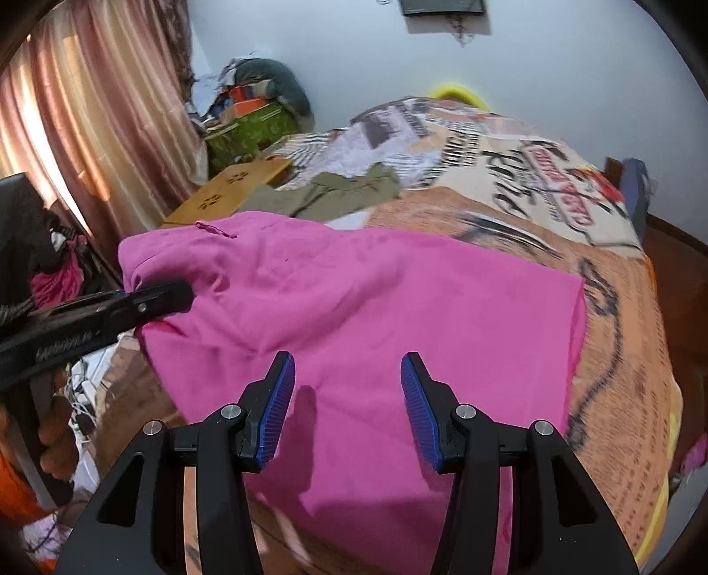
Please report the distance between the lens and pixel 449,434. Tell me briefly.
The estimated depth of pixel 449,434 from the camera is 2.6 inches.
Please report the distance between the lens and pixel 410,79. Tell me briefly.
The estimated depth of pixel 410,79 from the camera is 42.9 inches.
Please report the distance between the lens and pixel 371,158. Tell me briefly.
The estimated depth of pixel 371,158 from the camera is 22.3 inches.
